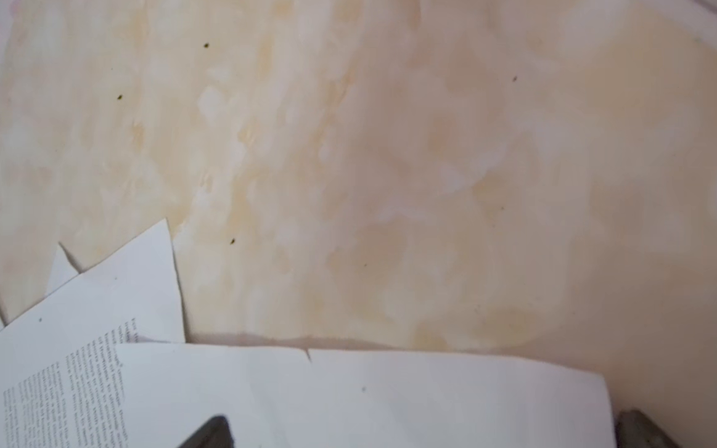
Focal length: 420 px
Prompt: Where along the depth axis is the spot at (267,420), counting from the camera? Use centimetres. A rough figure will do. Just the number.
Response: 15

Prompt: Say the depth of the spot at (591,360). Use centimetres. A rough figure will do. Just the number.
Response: 9

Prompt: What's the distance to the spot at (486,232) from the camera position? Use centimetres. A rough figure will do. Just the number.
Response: 11

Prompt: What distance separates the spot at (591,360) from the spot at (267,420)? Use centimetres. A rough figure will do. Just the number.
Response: 11

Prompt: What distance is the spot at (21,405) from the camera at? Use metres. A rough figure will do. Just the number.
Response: 0.27

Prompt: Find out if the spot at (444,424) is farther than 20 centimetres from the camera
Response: No.

